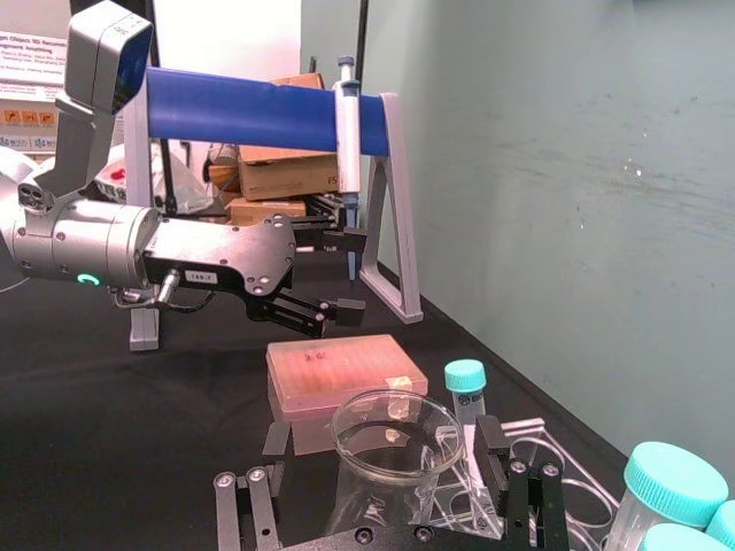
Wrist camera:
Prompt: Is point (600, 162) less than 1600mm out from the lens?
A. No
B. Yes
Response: B

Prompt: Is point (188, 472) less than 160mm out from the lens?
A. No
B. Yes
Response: A

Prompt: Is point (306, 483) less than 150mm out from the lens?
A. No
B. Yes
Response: A

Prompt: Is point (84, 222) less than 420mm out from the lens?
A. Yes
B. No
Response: A

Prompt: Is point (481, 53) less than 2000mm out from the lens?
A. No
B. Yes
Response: B

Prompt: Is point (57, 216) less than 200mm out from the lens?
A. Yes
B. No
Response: B

